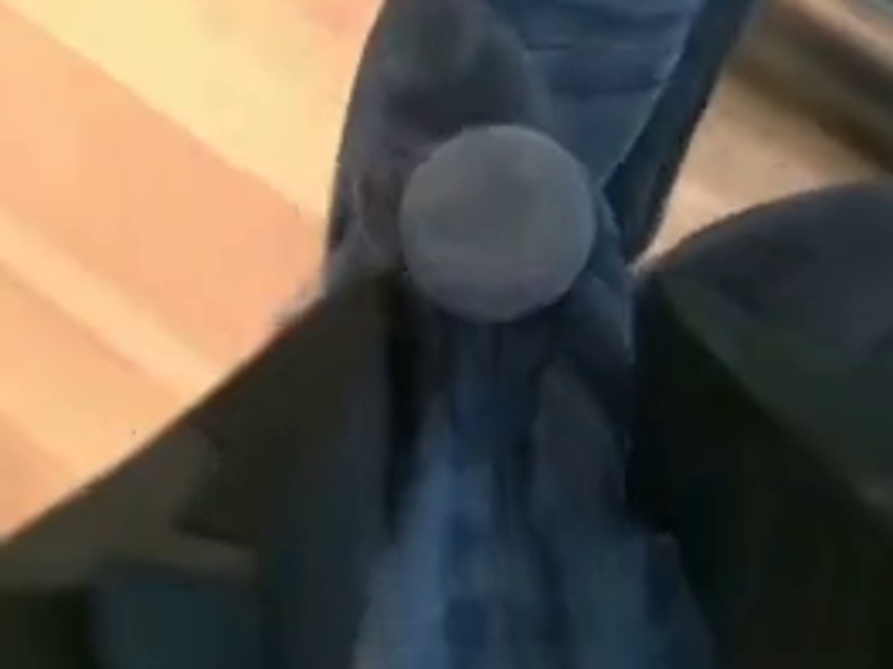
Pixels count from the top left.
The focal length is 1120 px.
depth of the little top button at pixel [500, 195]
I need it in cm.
Around 9.6 cm.
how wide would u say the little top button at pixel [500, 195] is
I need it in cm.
Around 1.7 cm.
